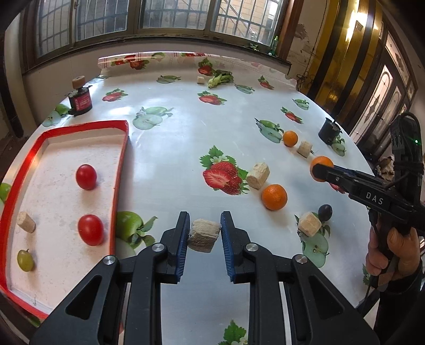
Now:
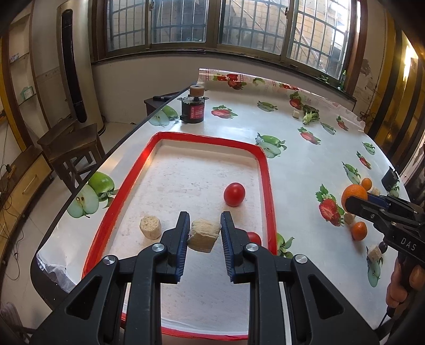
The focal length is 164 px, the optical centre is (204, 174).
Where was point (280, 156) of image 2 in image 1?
[159, 125]
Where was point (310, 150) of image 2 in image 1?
[208, 112]
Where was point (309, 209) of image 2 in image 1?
[186, 179]
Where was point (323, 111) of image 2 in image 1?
[240, 74]
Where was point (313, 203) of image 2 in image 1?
[194, 170]
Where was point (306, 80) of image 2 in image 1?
[232, 50]
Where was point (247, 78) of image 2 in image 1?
[145, 55]
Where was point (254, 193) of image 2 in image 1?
[114, 171]
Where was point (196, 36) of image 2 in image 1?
[119, 26]
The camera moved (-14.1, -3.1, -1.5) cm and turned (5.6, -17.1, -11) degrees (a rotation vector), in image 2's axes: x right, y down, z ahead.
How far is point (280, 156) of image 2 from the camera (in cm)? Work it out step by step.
Match in image 1: (159, 125)
Lens distortion: too large to triangulate
Estimated depth: about 32.7 cm
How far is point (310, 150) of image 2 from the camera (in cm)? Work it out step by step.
Match in image 1: (208, 112)
Lens distortion: too large to triangulate
Estimated depth: about 35.6 cm
